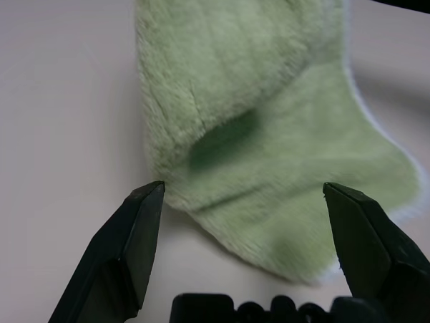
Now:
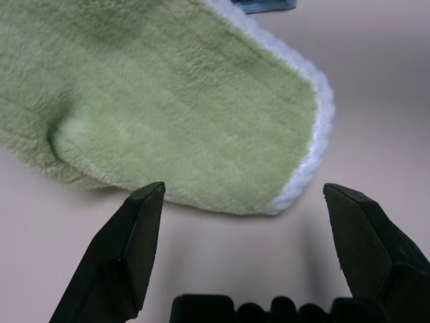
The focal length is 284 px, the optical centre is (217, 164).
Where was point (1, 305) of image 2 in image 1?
[89, 172]
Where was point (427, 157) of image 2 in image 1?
[422, 150]
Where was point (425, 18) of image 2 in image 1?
[416, 77]
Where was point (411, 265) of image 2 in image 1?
on the gripper
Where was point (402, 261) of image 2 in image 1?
on the gripper
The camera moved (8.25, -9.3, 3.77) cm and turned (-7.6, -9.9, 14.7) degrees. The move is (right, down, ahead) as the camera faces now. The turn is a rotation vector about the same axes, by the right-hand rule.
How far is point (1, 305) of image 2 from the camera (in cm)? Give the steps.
In image 1: (89, 172)
Lens distortion: small
With the camera's turn undone = (89, 172) rotated by (7.6, 9.9, -14.7) degrees = (145, 160)
Parallax in y = 160 - 305 = -145 px
Pixels from centre = 160 - 164 = -4 px
Depth = (focal length * move down - pixels from centre * move ahead) / parallax = (284 * (-9.3) - (-4) * 3.77) / (-145) = (-2641.2 - (-15.08)) / (-145) = -2626.12 / (-145) = 18.1 cm
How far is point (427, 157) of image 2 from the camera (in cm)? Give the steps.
In image 1: (422, 150)
Lens distortion: small
With the camera's turn undone = (422, 150) rotated by (7.6, 9.9, -14.7) degrees = (498, 37)
Parallax in y = 37 - 157 = -120 px
Pixels from centre = 37 - 164 = -127 px
Depth = (focal length * move down - pixels from centre * move ahead) / parallax = (284 * (-9.3) - (-127) * 3.77) / (-120) = (-2641.2 - (-478.79)) / (-120) = -2162.41 / (-120) = 18.0 cm
